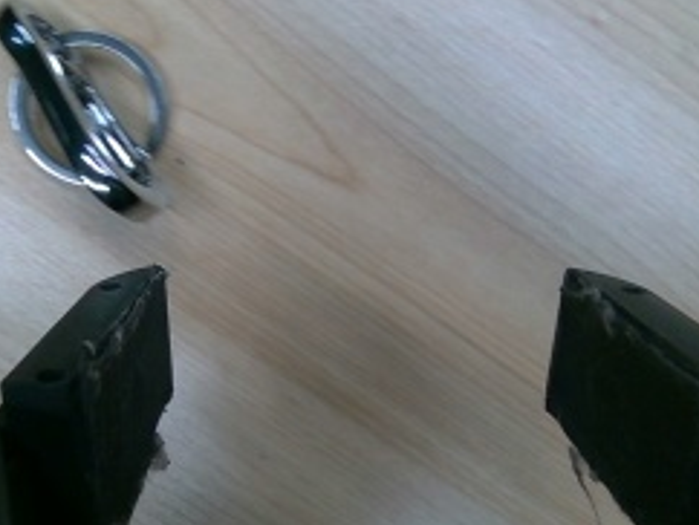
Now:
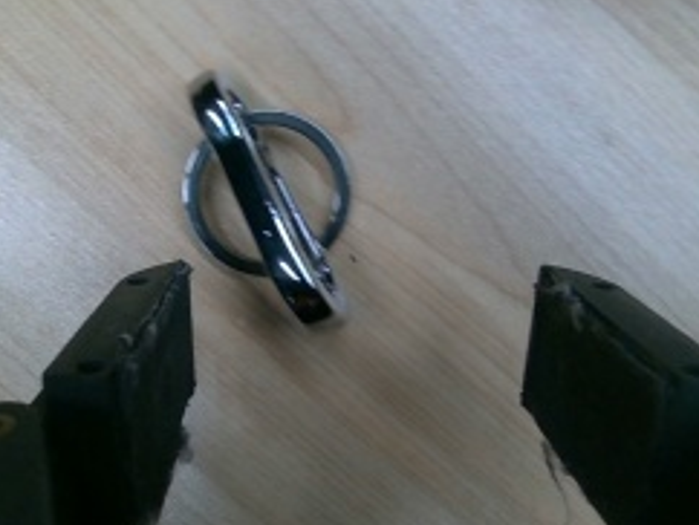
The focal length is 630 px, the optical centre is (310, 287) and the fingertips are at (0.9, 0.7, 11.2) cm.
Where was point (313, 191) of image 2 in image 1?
[133, 104]
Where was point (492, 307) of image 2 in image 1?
[315, 190]
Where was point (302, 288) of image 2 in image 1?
[112, 183]
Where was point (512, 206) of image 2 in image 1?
[320, 95]
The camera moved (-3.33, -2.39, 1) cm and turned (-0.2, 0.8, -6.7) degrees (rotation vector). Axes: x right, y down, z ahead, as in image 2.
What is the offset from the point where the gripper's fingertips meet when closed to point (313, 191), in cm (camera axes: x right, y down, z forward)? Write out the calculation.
Match in image 1: (133, 104)
Lens distortion: small
Without the rotation = (133, 104) rotated by (0.2, -0.8, 6.7) degrees = (146, 81)
Parallax in x = 146 - 313 = -167 px
Pixels from centre = 146 - 310 = -164 px
Depth = (focal length * move right - pixels from centre * move ahead) / parallax = (630 * (-3.33) - (-164) * 1) / (-167) = (-2097.9 - (-164)) / (-167) = -1933.9 / (-167) = 11.6 cm
Right of the camera = (x - centre x) * depth / focal length = (313 - 310) * 11.6 / 630 = 0.1 cm
Down from the camera = (y - centre y) * depth / focal length = (191 - 287) * 11.6 / 630 = -1.8 cm
Offset = (right, down, depth) - fingertips = (0.1, -1.8, 11.6) - (0.9, 0.7, 11.2) = (-0.8, -2.5, 0.4) cm
Between the fingers? no
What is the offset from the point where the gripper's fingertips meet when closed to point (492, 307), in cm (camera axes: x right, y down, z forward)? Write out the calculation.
Match in image 1: (315, 190)
Lens distortion: small
Without the rotation = (315, 190) rotated by (0.2, -0.8, 6.7) degrees = (318, 188)
Parallax in x = 318 - 492 = -174 px
Pixels from centre = 318 - 310 = 8 px
Depth = (focal length * move right - pixels from centre * move ahead) / parallax = (630 * (-3.33) - 8 * 1) / (-174) = (-2097.9 - 8) / (-174) = -2105.9 / (-174) = 12.1 cm
Right of the camera = (x - centre x) * depth / focal length = (492 - 310) * 12.1 / 630 = 3.5 cm
Down from the camera = (y - centre y) * depth / focal length = (307 - 287) * 12.1 / 630 = 0.4 cm
Offset = (right, down, depth) - fingertips = (3.5, 0.4, 12.1) - (0.9, 0.7, 11.2) = (2.6, -0.3, 0.9) cm
Between the fingers? maybe
